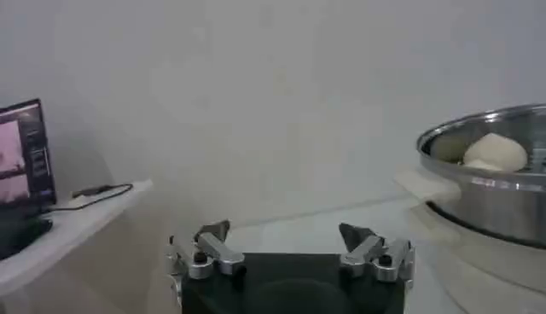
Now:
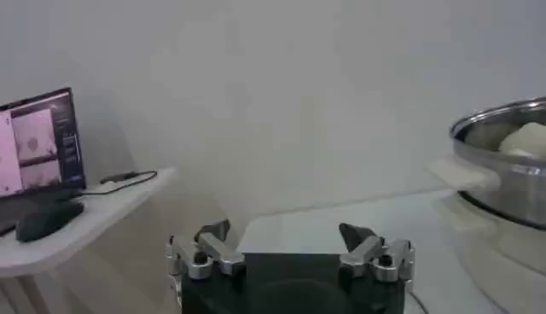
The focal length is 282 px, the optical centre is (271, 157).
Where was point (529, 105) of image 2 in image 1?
[486, 117]
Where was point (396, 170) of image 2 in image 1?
[371, 179]
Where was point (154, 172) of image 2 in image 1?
[129, 185]
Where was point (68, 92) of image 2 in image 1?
[38, 104]
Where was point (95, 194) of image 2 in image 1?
[65, 210]
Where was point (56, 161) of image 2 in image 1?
[24, 176]
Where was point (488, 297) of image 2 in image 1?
[456, 303]
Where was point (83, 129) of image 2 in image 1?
[54, 141]
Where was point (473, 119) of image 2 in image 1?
[437, 131]
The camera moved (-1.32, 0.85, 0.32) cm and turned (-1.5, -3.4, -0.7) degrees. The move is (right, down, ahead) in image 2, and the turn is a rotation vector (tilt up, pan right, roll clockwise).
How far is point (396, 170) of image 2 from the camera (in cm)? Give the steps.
Match in image 1: (371, 179)
Lens distortion: small
Without the rotation = (371, 179) rotated by (1.5, 3.4, 0.7) degrees = (390, 173)
Parallax in x = 390 - 396 = -6 px, too small to triangulate
Depth ≈ 68.2 cm
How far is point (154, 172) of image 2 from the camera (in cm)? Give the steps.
Match in image 1: (129, 185)
Lens distortion: small
Without the rotation = (129, 185) rotated by (1.5, 3.4, 0.7) degrees = (149, 175)
Parallax in x = 149 - 154 = -5 px, too small to triangulate
Depth ≈ 68.8 cm
